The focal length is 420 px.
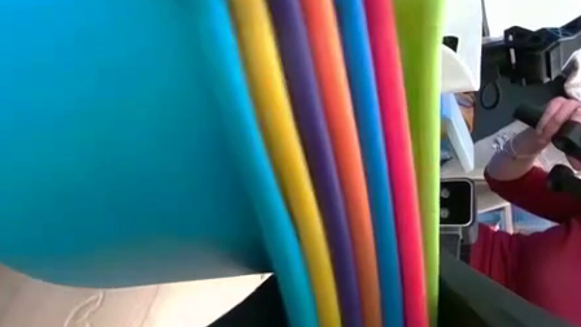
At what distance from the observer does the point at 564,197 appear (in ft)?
2.017

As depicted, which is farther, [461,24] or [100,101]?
[461,24]

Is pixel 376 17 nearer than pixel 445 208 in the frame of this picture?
Yes

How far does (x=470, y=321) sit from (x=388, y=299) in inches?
0.58

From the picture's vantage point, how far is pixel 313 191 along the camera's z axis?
0.061m

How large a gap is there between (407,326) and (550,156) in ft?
2.201

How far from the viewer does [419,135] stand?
63mm

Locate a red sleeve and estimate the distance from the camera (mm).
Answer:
[536,195], 651 mm

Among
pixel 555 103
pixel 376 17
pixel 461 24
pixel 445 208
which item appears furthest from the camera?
pixel 555 103

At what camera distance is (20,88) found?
65 millimetres

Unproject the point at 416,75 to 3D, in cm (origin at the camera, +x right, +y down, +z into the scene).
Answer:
(1.9, -1.3, 6.1)

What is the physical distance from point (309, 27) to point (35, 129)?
44mm

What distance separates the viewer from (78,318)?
0.100m

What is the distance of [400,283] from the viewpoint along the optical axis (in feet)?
0.215

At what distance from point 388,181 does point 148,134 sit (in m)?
0.036

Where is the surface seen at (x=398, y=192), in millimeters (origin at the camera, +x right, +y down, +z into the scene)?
(16, 4, 62)

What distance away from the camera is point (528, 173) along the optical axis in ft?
2.160

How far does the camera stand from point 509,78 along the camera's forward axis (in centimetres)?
72.3
